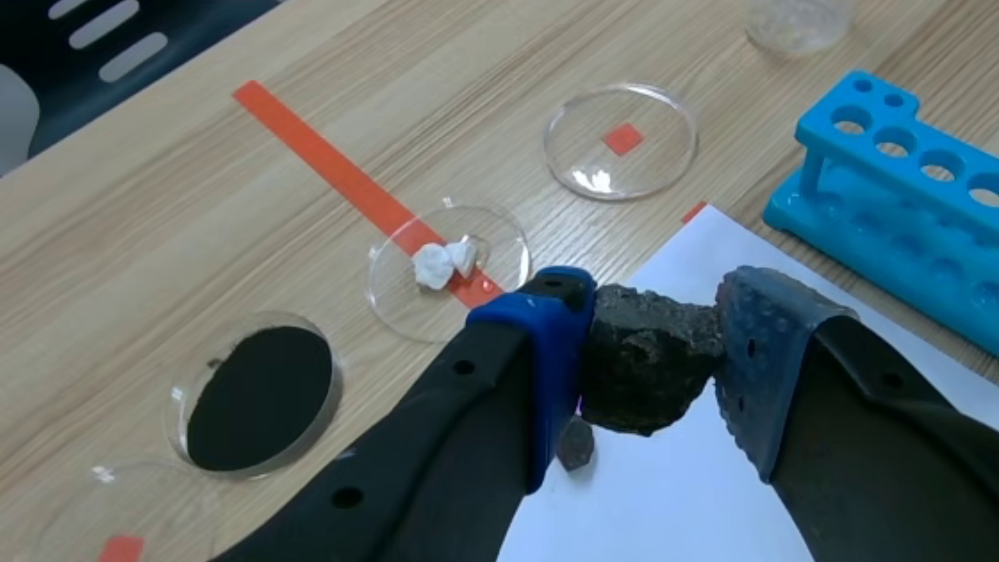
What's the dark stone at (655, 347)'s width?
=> It's about 2.2 centimetres across.
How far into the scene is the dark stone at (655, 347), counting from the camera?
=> Approximately 11.9 centimetres.
